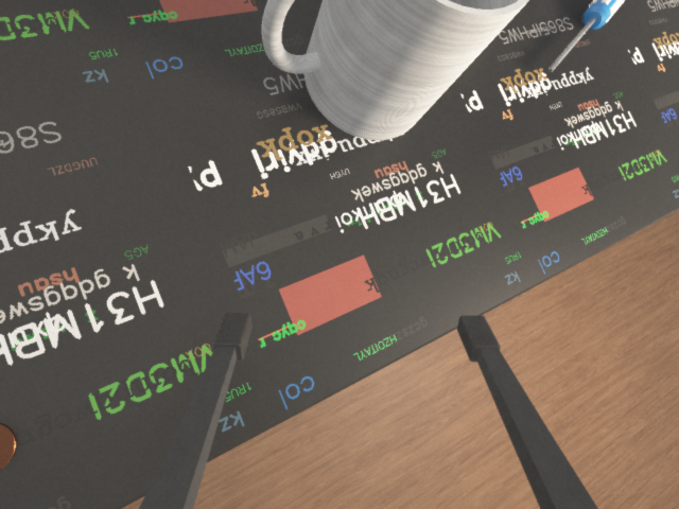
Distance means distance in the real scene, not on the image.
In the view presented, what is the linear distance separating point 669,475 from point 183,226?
1.831 metres

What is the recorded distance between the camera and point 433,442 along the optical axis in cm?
110.9

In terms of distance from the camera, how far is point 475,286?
0.264 m

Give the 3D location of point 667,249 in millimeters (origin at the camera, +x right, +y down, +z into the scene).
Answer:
(1316, -19, 1553)

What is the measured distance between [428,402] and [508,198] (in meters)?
0.974

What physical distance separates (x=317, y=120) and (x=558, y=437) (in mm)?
1385

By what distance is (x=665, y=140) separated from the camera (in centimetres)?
35.4

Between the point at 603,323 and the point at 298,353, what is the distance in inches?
59.76

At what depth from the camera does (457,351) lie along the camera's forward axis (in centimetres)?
118.9

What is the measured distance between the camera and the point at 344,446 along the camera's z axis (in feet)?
3.395

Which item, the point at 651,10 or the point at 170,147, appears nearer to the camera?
the point at 170,147

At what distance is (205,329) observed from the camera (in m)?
0.209

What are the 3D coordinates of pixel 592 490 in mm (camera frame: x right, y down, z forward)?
(805, 751, 1232)

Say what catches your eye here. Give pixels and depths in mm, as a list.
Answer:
- mug [385,56]: 190 mm
- screwdriver [591,22]: 336 mm

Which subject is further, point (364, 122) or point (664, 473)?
point (664, 473)

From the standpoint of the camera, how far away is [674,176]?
34.8cm

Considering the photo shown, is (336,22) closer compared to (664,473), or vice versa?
(336,22)

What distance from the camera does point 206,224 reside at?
220 millimetres
